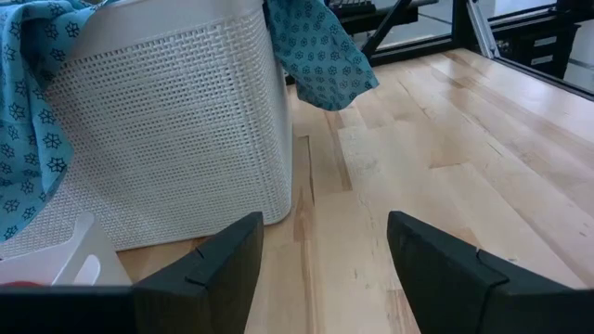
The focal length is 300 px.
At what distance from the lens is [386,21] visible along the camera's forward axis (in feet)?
2.270

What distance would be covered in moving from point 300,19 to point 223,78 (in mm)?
130

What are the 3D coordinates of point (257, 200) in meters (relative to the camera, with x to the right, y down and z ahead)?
(-0.043, 0.031, 0.305)

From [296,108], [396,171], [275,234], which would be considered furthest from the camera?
[296,108]

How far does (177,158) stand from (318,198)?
153mm

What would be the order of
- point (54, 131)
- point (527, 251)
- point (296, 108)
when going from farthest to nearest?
point (296, 108), point (527, 251), point (54, 131)

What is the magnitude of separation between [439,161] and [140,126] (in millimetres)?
311

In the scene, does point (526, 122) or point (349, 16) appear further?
point (349, 16)

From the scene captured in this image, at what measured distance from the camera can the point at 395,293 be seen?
22.2 centimetres

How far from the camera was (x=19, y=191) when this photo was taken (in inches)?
8.02

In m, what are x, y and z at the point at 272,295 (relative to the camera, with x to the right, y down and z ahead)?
(-0.022, 0.102, 0.244)

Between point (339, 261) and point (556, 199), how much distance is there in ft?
0.654

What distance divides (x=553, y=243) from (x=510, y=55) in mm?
629

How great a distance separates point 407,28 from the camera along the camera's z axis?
101.9 centimetres

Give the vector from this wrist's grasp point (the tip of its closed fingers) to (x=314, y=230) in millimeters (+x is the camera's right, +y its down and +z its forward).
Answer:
(4, 40, 185)

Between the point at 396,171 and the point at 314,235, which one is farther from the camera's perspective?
the point at 396,171

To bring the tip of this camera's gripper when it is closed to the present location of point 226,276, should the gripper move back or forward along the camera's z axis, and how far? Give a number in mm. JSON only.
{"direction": "back", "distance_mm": 41}

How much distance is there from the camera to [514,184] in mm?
289

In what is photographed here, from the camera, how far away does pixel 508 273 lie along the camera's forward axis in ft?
0.203

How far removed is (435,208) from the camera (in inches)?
11.22

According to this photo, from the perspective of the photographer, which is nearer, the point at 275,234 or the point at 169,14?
the point at 169,14

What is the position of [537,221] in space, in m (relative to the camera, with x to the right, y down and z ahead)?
(0.198, 0.043, 0.248)

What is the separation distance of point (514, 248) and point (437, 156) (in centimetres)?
14.4

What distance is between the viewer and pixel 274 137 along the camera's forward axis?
27.8cm

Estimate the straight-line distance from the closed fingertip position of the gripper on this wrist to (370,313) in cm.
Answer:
14.0

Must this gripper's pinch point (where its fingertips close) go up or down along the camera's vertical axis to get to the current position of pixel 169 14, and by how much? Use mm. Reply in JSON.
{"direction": "up", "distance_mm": 129}

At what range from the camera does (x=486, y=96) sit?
1.510 feet
